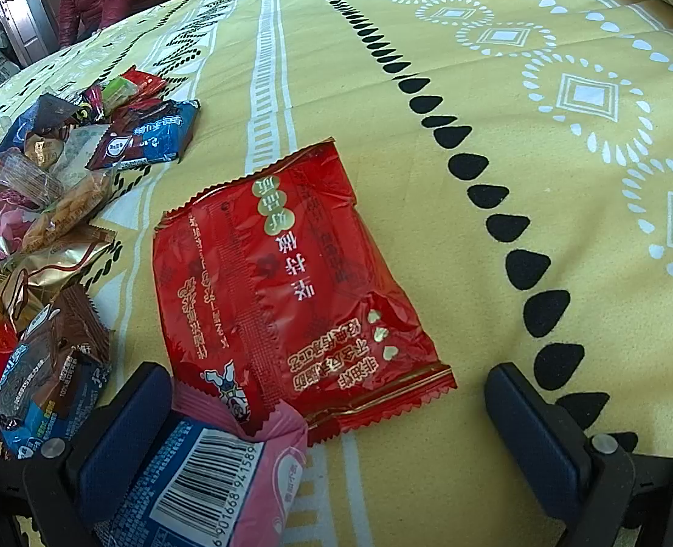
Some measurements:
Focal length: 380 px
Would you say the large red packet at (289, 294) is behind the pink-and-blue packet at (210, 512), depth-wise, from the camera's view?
yes
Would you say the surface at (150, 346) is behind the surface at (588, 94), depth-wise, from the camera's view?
no
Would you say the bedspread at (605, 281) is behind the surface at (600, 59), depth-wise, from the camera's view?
no
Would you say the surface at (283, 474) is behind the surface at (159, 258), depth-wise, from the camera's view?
no
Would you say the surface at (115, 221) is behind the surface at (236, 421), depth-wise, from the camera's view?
yes
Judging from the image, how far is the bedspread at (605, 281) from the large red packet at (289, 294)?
roughly 105 mm
